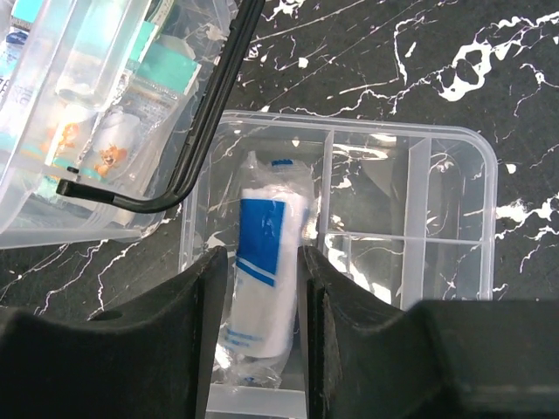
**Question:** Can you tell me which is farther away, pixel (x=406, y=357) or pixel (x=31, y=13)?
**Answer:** Pixel (x=31, y=13).

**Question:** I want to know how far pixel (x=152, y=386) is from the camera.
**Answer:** Approximately 63mm.

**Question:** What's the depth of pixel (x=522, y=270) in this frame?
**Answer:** Approximately 193mm.

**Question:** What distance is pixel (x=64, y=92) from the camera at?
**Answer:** Approximately 79mm.

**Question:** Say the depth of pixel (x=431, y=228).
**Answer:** Approximately 194mm.

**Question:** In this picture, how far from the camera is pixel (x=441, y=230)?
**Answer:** Approximately 194mm.

